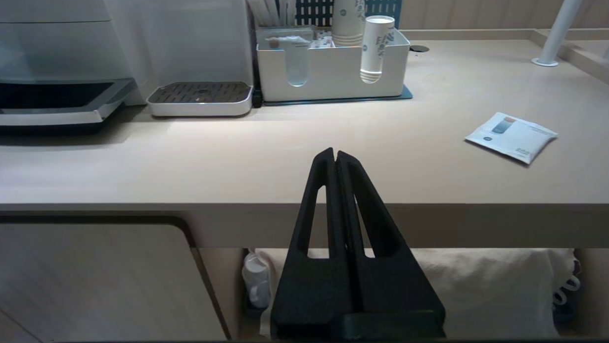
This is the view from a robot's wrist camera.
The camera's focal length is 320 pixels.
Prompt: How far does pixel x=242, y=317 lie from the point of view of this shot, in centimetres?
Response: Around 76.8 cm.

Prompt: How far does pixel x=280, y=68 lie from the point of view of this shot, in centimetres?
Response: Around 58.7 cm.

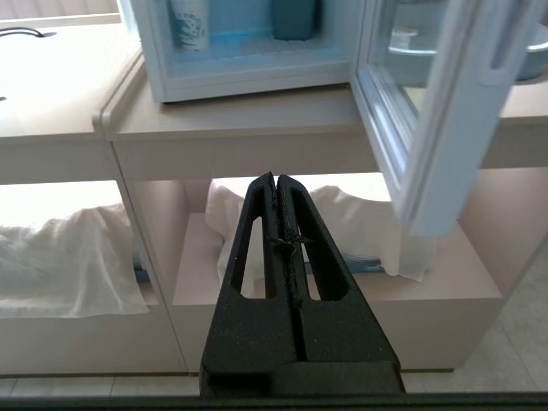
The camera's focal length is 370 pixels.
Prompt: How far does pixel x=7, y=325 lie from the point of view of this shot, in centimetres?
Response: Around 92.7 cm.

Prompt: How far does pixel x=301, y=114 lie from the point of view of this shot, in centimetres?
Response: Around 61.5 cm.

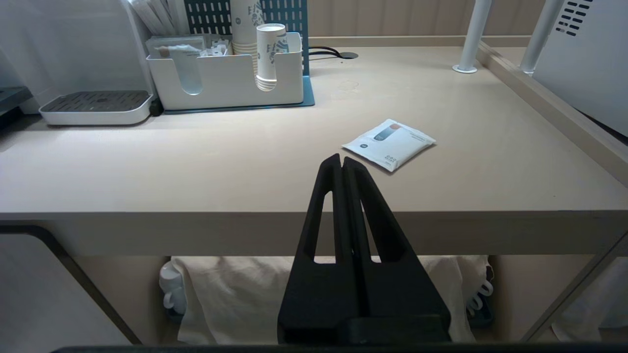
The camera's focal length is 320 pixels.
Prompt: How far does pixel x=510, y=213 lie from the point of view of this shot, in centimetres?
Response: Around 40.2 cm.

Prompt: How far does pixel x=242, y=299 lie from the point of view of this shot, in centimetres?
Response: Around 73.7 cm.

